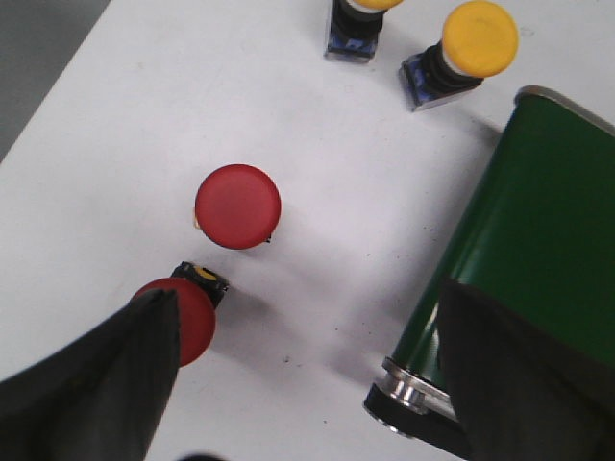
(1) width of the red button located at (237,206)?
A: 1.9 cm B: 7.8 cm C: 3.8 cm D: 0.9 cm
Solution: C
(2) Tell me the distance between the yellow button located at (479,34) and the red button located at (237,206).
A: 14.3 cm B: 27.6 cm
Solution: A
